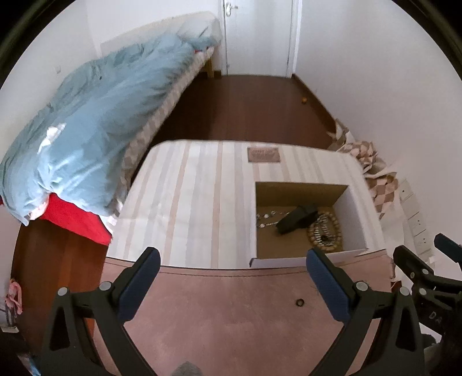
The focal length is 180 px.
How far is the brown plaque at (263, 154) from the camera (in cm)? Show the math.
Physical size ≈ 7.6 cm
Opposite edges: (247, 154), (279, 154)
Size in the image = 279 - 247 = 32 px
Depth = focal length * physical size / size in the image = 180 * 7.6 / 32 = 42.8 cm
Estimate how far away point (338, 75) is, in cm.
94.2
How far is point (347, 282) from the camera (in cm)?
6.5
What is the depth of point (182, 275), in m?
0.258
